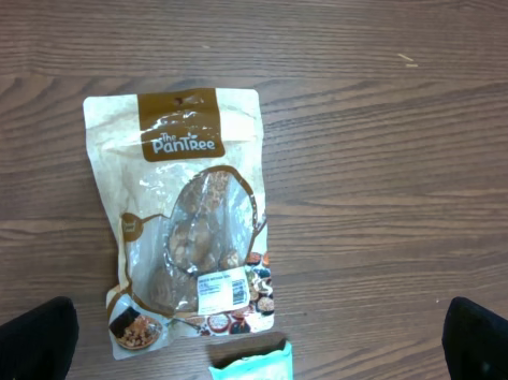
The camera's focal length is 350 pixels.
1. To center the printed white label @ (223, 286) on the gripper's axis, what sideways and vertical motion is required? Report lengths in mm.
28 mm to the left, 141 mm down
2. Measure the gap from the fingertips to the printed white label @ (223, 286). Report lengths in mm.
227 mm
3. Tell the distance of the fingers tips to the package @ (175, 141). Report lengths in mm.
226 mm
